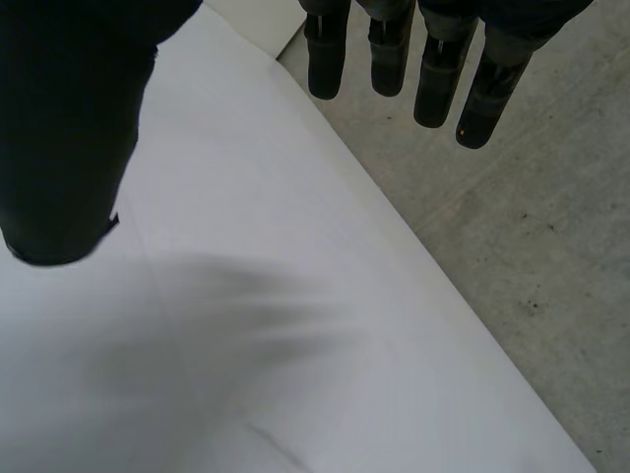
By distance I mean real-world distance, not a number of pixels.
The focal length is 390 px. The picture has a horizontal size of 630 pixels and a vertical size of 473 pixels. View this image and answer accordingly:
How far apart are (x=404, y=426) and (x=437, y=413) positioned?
0.06m

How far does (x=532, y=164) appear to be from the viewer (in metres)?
0.59

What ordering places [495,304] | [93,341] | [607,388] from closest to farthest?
[93,341] < [607,388] < [495,304]

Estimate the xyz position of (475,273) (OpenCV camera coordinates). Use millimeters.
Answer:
(265, 65, 625)

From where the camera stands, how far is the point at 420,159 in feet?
2.32

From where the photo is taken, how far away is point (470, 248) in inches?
24.99

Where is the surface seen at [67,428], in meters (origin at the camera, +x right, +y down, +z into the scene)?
(-0.084, 0.067, 0.132)

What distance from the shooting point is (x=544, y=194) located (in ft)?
1.90

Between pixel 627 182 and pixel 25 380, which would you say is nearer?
pixel 25 380

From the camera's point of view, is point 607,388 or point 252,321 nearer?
point 252,321

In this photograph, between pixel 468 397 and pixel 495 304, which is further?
pixel 495 304

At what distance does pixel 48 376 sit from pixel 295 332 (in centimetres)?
14.3

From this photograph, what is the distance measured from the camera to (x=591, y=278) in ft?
1.74

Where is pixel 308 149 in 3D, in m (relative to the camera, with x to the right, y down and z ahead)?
(-0.005, -0.125, 0.581)

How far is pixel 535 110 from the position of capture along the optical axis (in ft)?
1.97

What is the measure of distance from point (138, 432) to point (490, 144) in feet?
2.12

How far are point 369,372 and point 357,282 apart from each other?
0.348 feet

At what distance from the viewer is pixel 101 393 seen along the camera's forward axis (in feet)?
0.48

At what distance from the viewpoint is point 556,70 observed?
590 millimetres

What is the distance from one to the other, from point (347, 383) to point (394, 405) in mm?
46

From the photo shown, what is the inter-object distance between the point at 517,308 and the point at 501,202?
166 millimetres

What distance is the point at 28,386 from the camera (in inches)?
5.19

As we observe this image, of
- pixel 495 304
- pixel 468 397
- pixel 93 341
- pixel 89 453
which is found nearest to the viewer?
pixel 89 453
